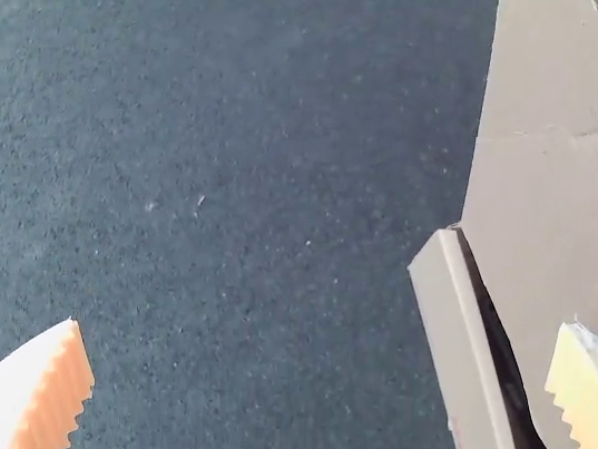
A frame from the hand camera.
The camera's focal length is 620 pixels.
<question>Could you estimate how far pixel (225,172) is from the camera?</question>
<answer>0.299 m.</answer>
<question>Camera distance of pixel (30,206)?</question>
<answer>0.300 m.</answer>
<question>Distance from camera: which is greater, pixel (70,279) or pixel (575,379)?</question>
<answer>Pixel (70,279).</answer>
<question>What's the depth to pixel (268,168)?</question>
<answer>0.298 m.</answer>
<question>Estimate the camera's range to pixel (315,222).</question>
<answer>0.291 m.</answer>
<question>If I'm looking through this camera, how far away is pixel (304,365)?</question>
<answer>0.275 m.</answer>
